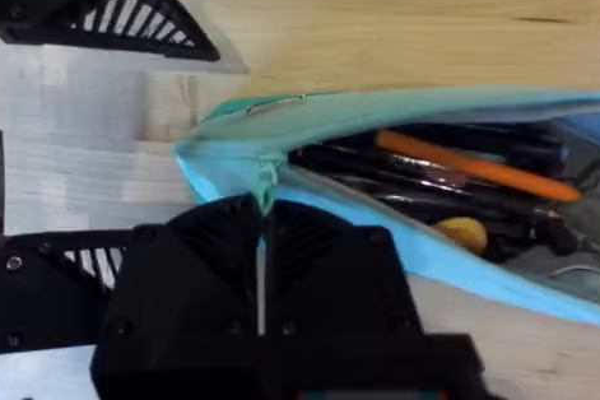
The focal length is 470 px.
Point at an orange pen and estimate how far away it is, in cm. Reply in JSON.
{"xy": [480, 167], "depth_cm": 24.7}
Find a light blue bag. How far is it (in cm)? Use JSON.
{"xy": [264, 120], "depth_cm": 22.7}
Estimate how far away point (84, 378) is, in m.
0.319
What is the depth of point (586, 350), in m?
0.278
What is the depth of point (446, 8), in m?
0.287
